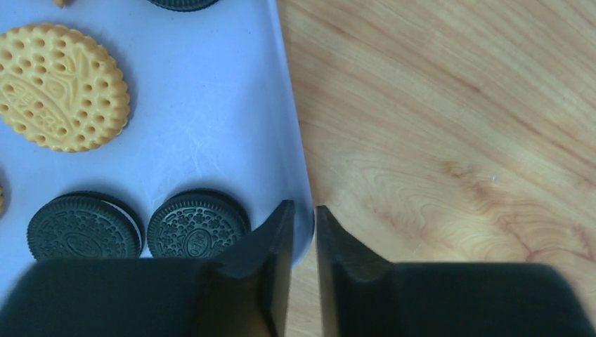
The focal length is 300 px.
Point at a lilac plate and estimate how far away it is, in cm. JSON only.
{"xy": [211, 126], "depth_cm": 13.2}
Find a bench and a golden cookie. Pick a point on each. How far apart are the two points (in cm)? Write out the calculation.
Bench: pixel (436, 140), depth ≈ 14.9 cm
Golden cookie: pixel (63, 88), depth ≈ 11.3 cm
Gap across the image ≈ 15.7 cm
Depth gap = 14.9 - 11.3 = 3.6 cm
Straight-line distance = √(gap across the image² + depth gap²) = √(15.7² + 3.6²) = 16.1 cm
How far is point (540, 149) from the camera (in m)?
0.155
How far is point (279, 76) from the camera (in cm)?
12.8
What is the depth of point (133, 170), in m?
0.135
